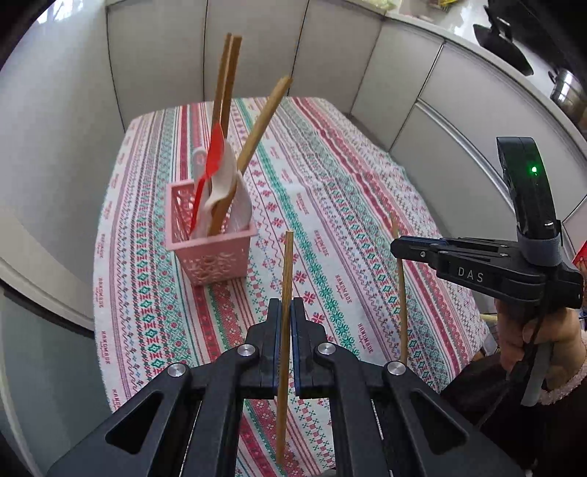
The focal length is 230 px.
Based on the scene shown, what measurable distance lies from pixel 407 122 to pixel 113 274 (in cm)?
112.0

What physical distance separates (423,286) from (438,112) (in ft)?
2.515

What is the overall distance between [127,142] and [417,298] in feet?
2.116

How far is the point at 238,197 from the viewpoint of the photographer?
0.184 meters

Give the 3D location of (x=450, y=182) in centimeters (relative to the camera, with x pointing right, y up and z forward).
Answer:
(64.1, 25.9, 68.7)

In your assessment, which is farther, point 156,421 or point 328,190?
point 328,190

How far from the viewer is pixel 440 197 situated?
75.7 centimetres

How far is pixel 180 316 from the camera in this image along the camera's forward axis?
0.232m

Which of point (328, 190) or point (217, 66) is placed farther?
point (217, 66)

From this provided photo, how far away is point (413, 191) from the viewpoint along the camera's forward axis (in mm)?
429

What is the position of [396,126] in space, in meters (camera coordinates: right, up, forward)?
(0.514, 0.571, 0.860)

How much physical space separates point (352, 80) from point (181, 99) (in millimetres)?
862

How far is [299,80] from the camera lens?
0.867m

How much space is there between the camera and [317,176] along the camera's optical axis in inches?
15.44

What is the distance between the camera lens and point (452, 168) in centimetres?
65.6

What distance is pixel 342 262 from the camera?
309 mm

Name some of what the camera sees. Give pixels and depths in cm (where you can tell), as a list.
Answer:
- wooden chopstick (287, 268)
- red spoon (215, 154): 14.1 cm
- pink lattice holder (213, 253): 19.8 cm

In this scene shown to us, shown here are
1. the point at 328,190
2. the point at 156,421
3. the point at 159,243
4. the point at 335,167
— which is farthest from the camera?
the point at 335,167
